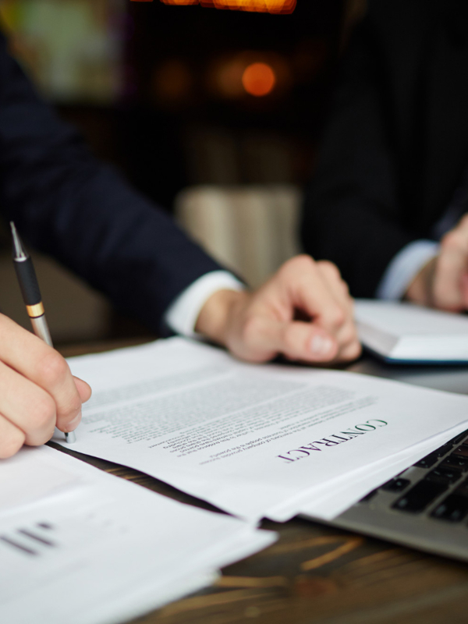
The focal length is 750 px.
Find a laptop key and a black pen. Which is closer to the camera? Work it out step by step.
Laptop key: at (420, 496), depth ~ 33.4 cm
Black pen: at (32, 296), depth ~ 39.6 cm
Depths: 33.4 < 39.6
Closer to the camera: laptop key
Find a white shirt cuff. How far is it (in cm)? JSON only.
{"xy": [197, 300], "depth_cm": 59.7}
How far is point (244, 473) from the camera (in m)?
0.35
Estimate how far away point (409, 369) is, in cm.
52.4
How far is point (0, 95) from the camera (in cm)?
68.0
